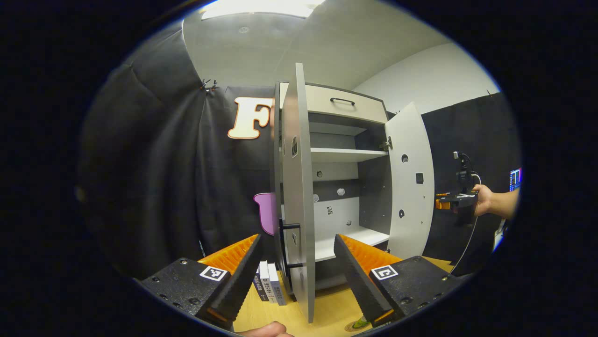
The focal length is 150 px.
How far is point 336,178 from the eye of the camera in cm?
77.9

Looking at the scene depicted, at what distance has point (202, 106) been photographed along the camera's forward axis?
69.4 cm

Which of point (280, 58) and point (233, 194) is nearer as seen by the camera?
point (233, 194)

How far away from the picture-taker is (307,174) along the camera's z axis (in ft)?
0.680

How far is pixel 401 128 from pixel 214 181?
0.921 meters

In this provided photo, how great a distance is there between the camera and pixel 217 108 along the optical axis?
0.741 m

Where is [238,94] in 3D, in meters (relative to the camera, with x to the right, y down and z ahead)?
(-0.393, -0.561, 0.795)

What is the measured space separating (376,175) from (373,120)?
30.5 centimetres

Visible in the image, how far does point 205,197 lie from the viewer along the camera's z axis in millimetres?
624

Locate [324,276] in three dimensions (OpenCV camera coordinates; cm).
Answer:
(12.0, 55.0, 51.1)

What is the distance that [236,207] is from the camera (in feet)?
2.281

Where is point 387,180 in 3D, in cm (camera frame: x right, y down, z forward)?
(40.5, 5.3, 59.6)

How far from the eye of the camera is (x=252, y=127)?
0.778m

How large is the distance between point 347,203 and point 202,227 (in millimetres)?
785

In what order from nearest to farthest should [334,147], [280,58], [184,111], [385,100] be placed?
[184,111] < [334,147] < [280,58] < [385,100]

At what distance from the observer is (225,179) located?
70.0 centimetres

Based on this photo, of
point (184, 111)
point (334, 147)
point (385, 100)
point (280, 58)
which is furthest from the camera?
point (385, 100)

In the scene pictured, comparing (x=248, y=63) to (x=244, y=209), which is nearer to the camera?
(x=244, y=209)

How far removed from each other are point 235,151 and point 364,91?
2.778 m

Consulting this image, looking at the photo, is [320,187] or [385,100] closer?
[320,187]

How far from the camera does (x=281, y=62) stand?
1.646 metres

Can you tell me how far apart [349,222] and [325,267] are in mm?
315

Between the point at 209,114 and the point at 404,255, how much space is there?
50.54 inches
